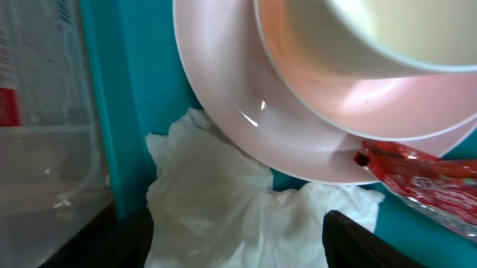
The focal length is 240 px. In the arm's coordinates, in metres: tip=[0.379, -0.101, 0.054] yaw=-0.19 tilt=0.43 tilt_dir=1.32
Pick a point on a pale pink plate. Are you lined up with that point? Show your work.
Pale pink plate: at (250, 104)
Where the gripper would land: (235, 201)
Gap right in the image ≈ 0.009 m
Gap up in the image ≈ 0.051 m
Image right, in the arm's axes = (cos(yaw), sin(yaw)) = (cos(-0.19), sin(-0.19)) = (0.982, -0.189)
Image up, in the arm's axes = (-sin(yaw), cos(yaw)) = (0.189, 0.982)
Move = gap right · image right + gap up · image up = 0.009 · (0.982, -0.189) + 0.051 · (0.189, 0.982) = (0.018, 0.048) m
Target = tip + move = (0.379, -0.101) + (0.018, 0.048) = (0.397, -0.053) m
Distance to move = √(0.018² + 0.048²) = 0.051 m
Lined up (within 0.02 m)? 0.051 ≥ 0.02, so no
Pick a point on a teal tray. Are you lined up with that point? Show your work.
Teal tray: at (144, 95)
Where the gripper would land: (235, 201)
Gap right in the image ≈ -0.055 m
Gap up in the image ≈ 0.056 m
Image right, in the arm's axes = (cos(yaw), sin(yaw)) = (cos(-0.19), sin(-0.19)) = (0.982, -0.189)
Image up, in the arm's axes = (-sin(yaw), cos(yaw)) = (0.189, 0.982)
Move = gap right · image right + gap up · image up = -0.055 · (0.982, -0.189) + 0.056 · (0.189, 0.982) = (-0.043, 0.065) m
Target = tip + move = (0.379, -0.101) + (-0.043, 0.065) = (0.336, -0.036) m
Distance to move = √((-0.043)² + 0.065²) = 0.078 m
Lined up (within 0.02 m)? 0.078 ≥ 0.02, so no
